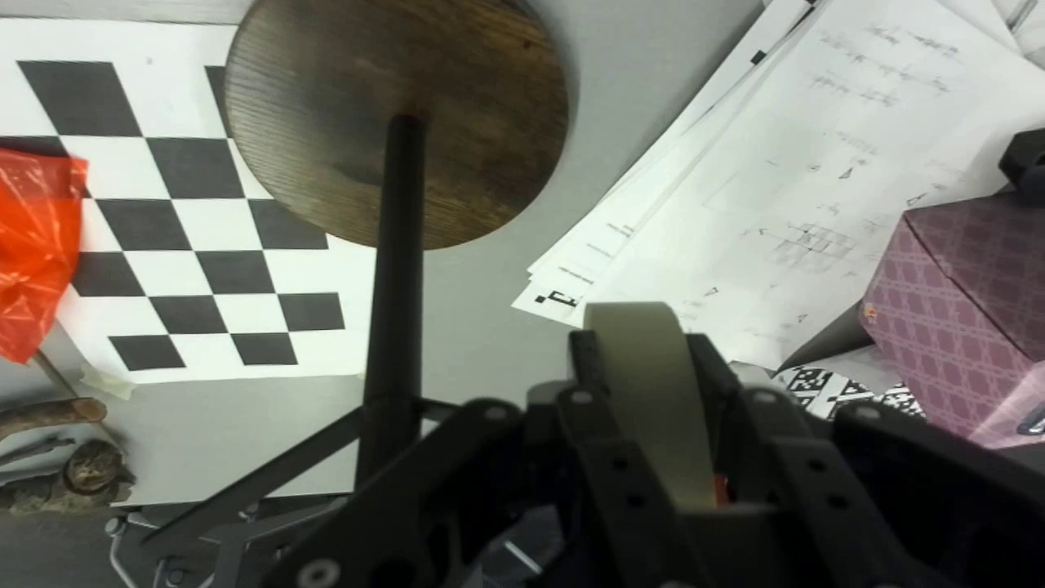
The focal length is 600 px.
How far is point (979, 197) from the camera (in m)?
0.40
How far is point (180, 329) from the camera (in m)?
0.42
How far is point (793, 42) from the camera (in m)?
0.30
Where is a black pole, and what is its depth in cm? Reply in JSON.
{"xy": [389, 434], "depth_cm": 17.7}
